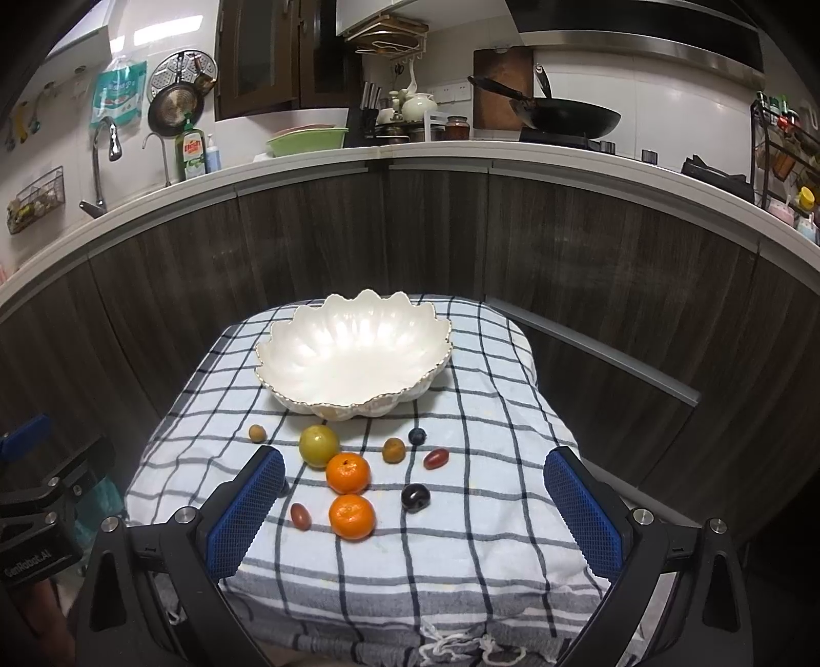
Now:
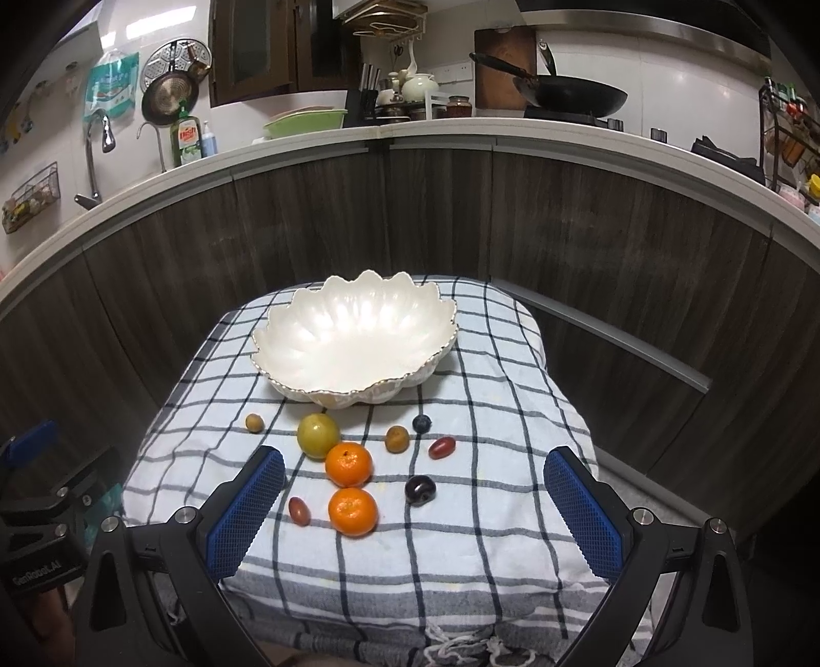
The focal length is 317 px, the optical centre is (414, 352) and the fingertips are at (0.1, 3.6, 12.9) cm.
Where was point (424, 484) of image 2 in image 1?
[419, 491]
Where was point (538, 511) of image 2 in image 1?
[526, 518]
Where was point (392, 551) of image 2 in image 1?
[389, 554]
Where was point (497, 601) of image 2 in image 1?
[488, 600]
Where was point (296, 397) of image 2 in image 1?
[299, 410]
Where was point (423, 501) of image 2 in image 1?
[418, 507]
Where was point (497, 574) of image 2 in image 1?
[489, 576]
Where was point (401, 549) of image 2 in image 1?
[397, 552]
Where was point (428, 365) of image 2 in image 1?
[424, 381]
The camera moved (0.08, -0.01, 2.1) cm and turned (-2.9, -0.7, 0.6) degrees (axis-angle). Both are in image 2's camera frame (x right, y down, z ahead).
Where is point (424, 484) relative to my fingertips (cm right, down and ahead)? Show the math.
In image 1: (419, 491)
Lens distortion: too large to triangulate
Depth ≈ 26.9 cm
Right of the camera ≈ 0.9 cm
Down from the camera ≈ 11.9 cm
From the fingertips = (right, down, depth) − fingertips = (0.9, 11.9, 26.9) − (0.1, 3.6, 12.9) = (0.8, 8.3, 14.0) cm
Between the fingers? no
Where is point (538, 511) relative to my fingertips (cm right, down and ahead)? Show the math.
In image 1: (526, 518)
Lens distortion: large, but it mostly cancels out here
Corrected for the turn = (526, 518) rotated by (2.9, 0.7, -0.6) degrees = (529, 498)
Shift in y = 498 − 511 = -13 px
Pixels from centre = 498 − 352 = 146 px
Depth = (focal length × move down − pixels from centre × move ahead) / shift = (317 × (-0.01) − 146 × 2.1) / (-13) = (-3.17 − 306.6) / (-13) = -309.77 / (-13) = 23.8 cm
Right of the camera ≈ 10.9 cm
Down from the camera ≈ 14.0 cm
From the fingertips = (right, down, depth) − fingertips = (10.9, 14.0, 23.8) − (0.1, 3.6, 12.9) = (10.8, 10.4, 10.9) cm
Between the fingers? no
